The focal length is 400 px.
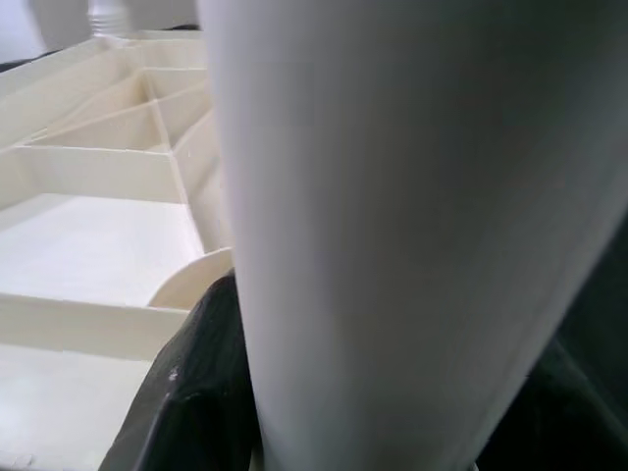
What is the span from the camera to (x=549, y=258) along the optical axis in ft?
0.162

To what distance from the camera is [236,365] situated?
0.057 metres

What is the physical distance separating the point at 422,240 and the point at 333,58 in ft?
0.072

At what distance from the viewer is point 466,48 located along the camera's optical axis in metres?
0.036

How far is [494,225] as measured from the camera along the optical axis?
0.045 m

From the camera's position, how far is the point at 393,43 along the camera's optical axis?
37mm

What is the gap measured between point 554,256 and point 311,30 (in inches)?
1.57

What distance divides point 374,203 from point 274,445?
4.1 cm

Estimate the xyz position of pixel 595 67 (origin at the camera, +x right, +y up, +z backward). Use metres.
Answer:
(0.028, 0.016, -0.038)

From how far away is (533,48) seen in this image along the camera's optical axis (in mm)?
36

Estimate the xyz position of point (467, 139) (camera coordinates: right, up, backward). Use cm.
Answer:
(1.6, 0.9, -4.0)

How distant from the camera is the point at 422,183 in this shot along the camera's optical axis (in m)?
0.042

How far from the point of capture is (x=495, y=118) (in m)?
0.039

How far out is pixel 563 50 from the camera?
0.037m

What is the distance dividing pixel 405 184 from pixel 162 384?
0.044m

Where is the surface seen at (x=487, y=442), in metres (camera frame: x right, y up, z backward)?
(0.027, -0.032, -0.060)
